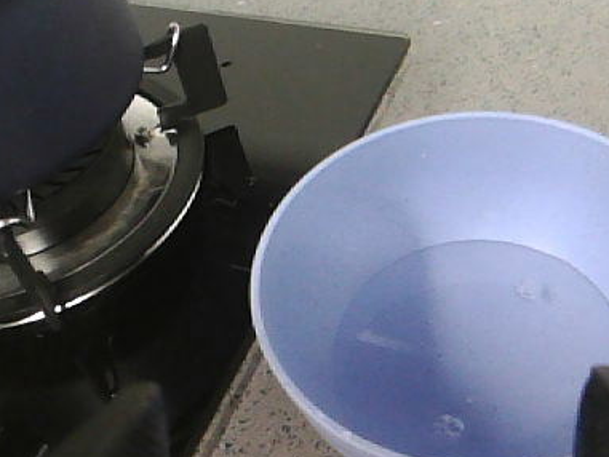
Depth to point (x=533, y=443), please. Somewhere near 10.7 inches.
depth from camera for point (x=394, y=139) Approximately 11.8 inches.
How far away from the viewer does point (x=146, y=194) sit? I'd say 15.2 inches.
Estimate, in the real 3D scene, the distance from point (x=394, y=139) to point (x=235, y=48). roughly 8.0 inches
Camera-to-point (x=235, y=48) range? That's 18.7 inches.
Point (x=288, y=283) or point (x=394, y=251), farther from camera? It's point (x=394, y=251).
